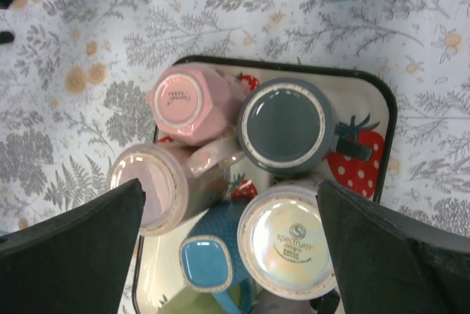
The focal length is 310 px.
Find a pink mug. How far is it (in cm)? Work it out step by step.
Location: (196, 96)
Endpoints: (153, 87), (235, 120)
Size in the image = √((235 − 153)² + (120 − 87)²) = 88 px
Physical size ≈ 7.9 cm
Distance from the camera = focal length × physical size / size in the image = 310 × 7.9 / 88 = 27.8 cm
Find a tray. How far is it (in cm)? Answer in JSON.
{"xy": [360, 96], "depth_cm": 31.4}
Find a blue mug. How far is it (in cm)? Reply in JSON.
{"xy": [212, 268], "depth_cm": 26.5}
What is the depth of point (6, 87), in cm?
49.8
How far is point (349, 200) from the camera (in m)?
0.110
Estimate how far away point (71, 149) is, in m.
0.454
